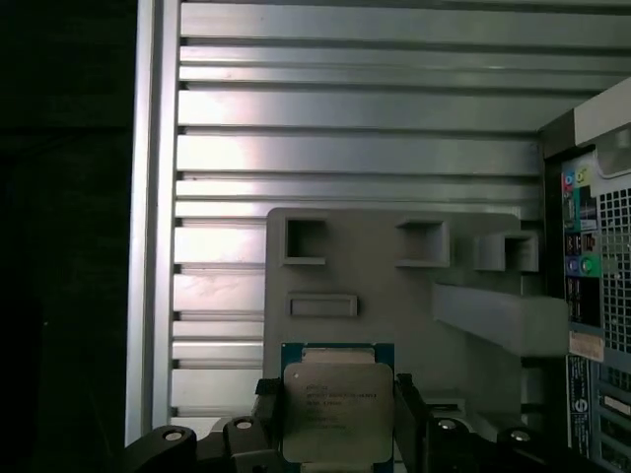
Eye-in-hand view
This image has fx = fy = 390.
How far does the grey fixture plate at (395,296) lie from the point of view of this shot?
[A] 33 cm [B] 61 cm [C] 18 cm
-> [A] 33 cm
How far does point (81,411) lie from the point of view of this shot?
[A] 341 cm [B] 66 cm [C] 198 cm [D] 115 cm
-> [D] 115 cm
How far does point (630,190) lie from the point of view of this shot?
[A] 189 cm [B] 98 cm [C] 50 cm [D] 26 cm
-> [D] 26 cm
